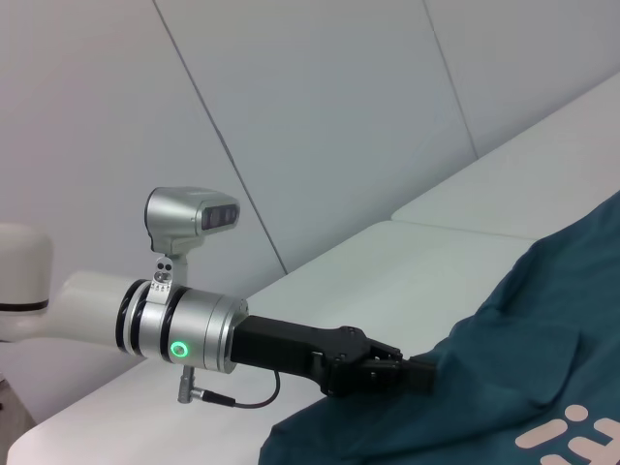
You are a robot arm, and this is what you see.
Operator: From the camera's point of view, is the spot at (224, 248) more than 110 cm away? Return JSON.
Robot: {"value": false}
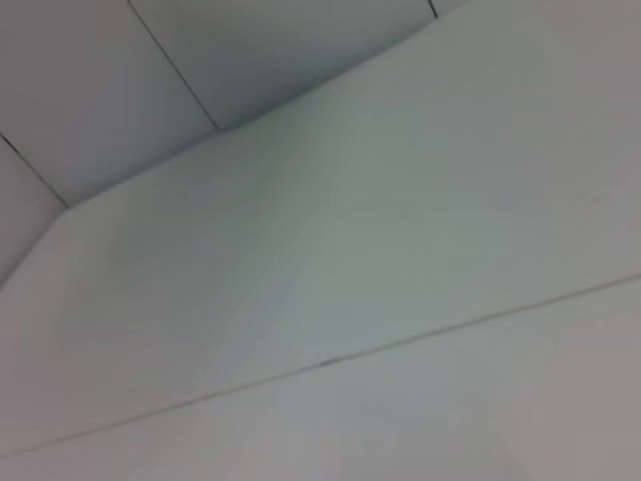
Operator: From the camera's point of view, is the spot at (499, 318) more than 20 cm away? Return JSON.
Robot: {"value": true}
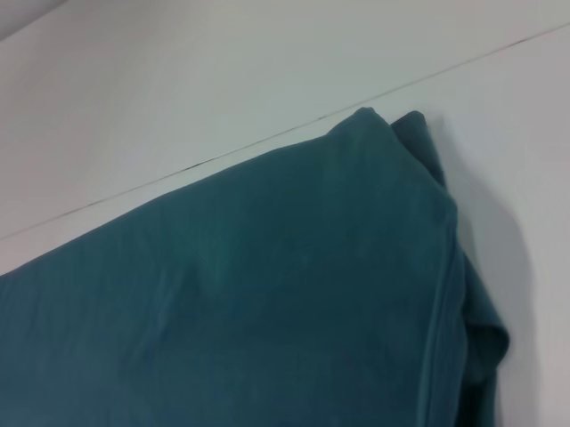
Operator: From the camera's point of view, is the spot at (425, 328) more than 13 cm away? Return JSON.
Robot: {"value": true}
